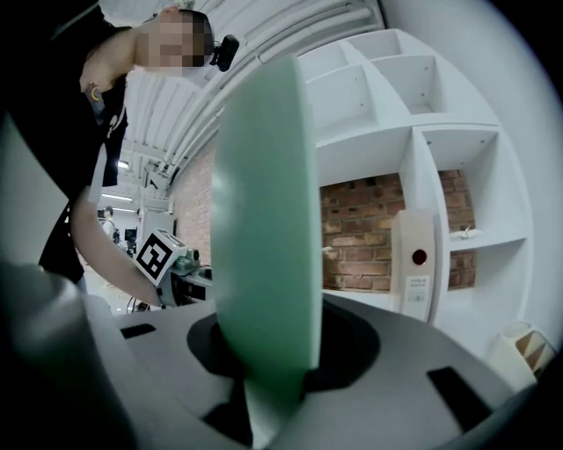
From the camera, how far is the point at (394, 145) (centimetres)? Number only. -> 24.9
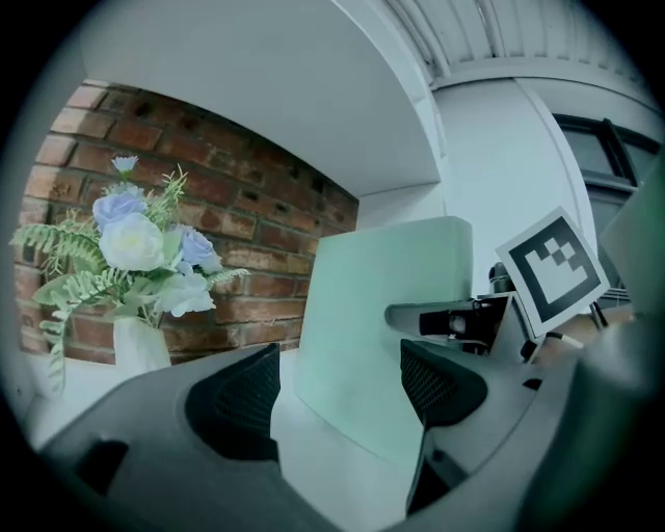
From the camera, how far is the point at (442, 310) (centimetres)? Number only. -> 11.0
